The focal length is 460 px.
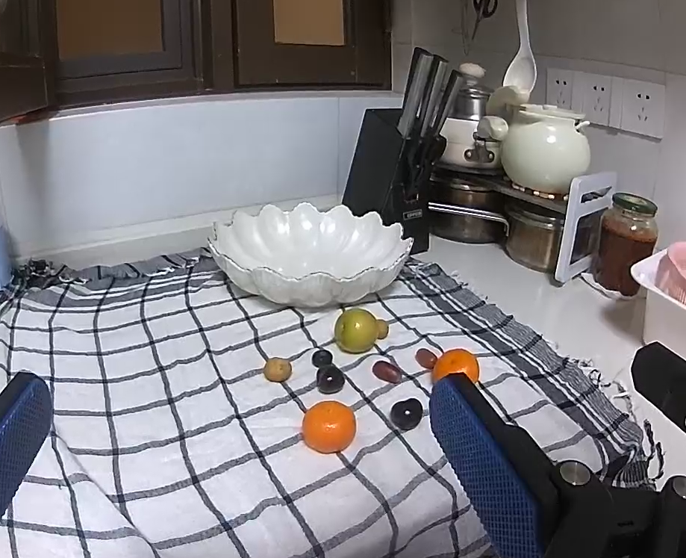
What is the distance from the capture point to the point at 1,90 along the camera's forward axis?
0.337 m

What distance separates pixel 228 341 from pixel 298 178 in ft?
1.310

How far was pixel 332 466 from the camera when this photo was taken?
1.154ft

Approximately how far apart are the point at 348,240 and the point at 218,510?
0.504 m

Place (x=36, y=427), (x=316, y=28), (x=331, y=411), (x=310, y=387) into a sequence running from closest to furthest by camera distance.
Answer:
(x=36, y=427)
(x=331, y=411)
(x=310, y=387)
(x=316, y=28)

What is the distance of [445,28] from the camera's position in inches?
33.49

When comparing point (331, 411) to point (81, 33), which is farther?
point (81, 33)

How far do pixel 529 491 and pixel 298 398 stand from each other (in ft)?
1.204

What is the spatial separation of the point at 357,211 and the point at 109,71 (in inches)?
20.10

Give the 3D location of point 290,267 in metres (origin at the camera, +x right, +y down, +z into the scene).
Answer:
(-0.079, -0.017, 0.689)

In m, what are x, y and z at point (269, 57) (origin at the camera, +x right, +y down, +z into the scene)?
(-0.121, -0.399, 0.756)

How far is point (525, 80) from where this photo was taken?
703 millimetres

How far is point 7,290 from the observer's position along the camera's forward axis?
0.519 meters

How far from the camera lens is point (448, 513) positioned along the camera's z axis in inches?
12.75

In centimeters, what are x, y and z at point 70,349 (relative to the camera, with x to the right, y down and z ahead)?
(-30.5, 8.6, 45.3)

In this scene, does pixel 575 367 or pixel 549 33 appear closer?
pixel 575 367

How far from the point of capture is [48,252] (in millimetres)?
598

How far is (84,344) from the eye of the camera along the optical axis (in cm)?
46.5

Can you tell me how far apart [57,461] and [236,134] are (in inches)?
22.54

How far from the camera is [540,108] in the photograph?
0.625m

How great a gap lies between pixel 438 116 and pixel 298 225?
28.9 cm

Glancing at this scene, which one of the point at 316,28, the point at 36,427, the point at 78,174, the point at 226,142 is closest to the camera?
the point at 36,427

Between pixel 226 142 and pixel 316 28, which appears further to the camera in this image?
pixel 316 28
